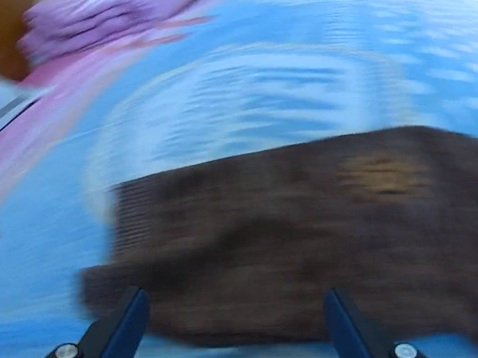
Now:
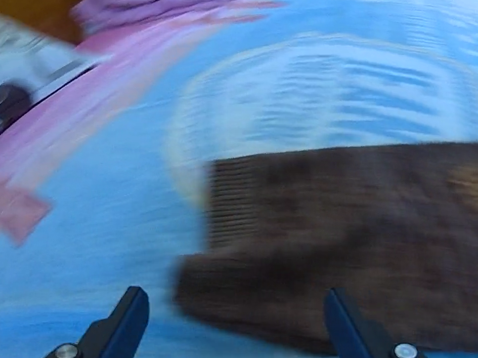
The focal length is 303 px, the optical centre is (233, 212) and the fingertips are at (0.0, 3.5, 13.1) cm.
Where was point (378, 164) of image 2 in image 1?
[267, 167]
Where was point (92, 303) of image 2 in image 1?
[28, 315]
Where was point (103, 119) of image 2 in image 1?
[41, 153]
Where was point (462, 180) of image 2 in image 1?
[353, 171]
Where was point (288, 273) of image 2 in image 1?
[169, 276]
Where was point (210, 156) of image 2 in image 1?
[121, 179]
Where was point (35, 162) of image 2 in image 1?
out of view
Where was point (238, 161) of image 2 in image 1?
[139, 181]
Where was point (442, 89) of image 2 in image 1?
[350, 83]
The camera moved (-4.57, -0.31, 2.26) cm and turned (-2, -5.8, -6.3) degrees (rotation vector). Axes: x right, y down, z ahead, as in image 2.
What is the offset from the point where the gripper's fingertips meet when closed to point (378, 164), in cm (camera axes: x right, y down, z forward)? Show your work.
Match in image 1: (267, 167)
Lens distortion: too large to triangulate
Estimated depth ~ 17.4 cm
Right of the camera ~ 9.2 cm
Down from the camera ~ -3.0 cm
From the fingertips = (right, down, depth) - fingertips = (9.2, -3.0, 17.4) - (0.0, 3.5, 13.1) = (9.2, -6.5, 4.3) cm
Between the fingers? no
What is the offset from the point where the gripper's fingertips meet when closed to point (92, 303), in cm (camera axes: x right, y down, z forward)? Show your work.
Match in image 1: (28, 315)
Lens distortion: too large to triangulate
Estimated depth ~ 14.6 cm
Right of the camera ~ -7.6 cm
Down from the camera ~ 4.9 cm
From the fingertips = (right, down, depth) - fingertips = (-7.6, 4.9, 14.6) - (0.0, 3.5, 13.1) = (-7.6, 1.4, 1.5) cm
Between the fingers? no
